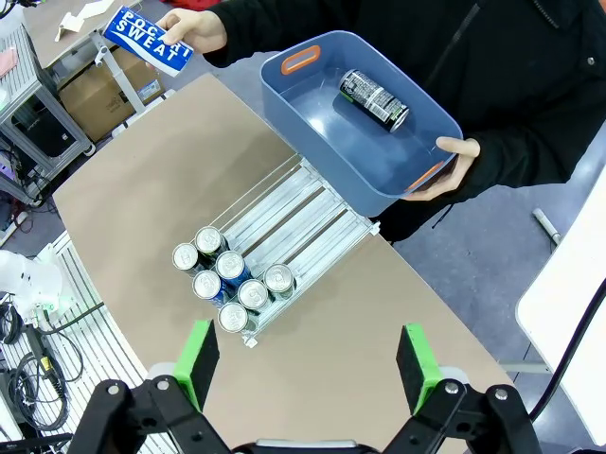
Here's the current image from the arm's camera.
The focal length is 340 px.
Of the pair point <27, 140> and point <133, 422>, the one farther out is point <27, 140>.
Going straight from point <178, 374> to point <327, 136> covers 482mm.
Checking point <416, 166> against point <121, 344>, the one with less depth is point <416, 166>.
The camera is separated from point <6, 219> by 1676mm.
In this image, the depth of point <178, 374> is roughly 122mm.
From where the picture was taken, point <327, 136> is about 542mm away.
